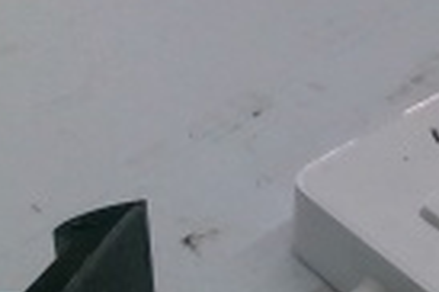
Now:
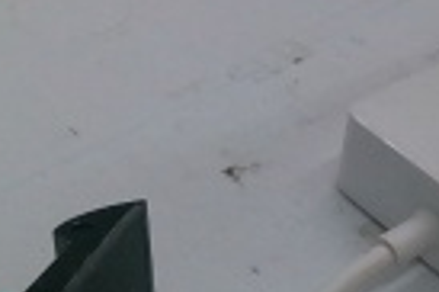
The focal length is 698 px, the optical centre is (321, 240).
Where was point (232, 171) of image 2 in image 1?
[190, 240]
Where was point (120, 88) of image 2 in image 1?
[81, 157]
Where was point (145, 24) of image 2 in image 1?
[107, 85]
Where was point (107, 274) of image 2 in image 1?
on the gripper
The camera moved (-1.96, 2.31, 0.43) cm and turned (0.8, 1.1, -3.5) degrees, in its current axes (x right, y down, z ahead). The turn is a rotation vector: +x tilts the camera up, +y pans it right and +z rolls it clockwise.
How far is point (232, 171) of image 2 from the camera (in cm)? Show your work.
Match in image 1: (190, 240)
Lens distortion: small
With the camera's turn undone = (190, 240) rotated by (-0.8, -1.1, 3.5) degrees = (176, 241)
Disparity in y = 241 − 171 = 70 px
Pixels from centre = 241 − 240 = 1 px
Depth = (focal length × move down − pixels from centre × move ahead) ÷ disparity = (698 × 2.31 − 1 × 0.43) ÷ 70 = (1612.38 − 0.43) ÷ 70 = 1611.95 ÷ 70 = 23.0 cm
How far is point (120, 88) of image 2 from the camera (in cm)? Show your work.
Match in image 1: (81, 157)
Lens distortion: small
With the camera's turn undone = (81, 157) rotated by (-0.8, -1.1, 3.5) degrees = (72, 151)
Disparity in y = 151 − 88 = 63 px
Pixels from centre = 151 − 240 = -89 px
Depth = (focal length × move down − pixels from centre × move ahead) ÷ disparity = (698 × 2.31 − (-89) × 0.43) ÷ 63 = (1612.38 − (-38.27)) ÷ 63 = 1650.65 ÷ 63 = 26.2 cm
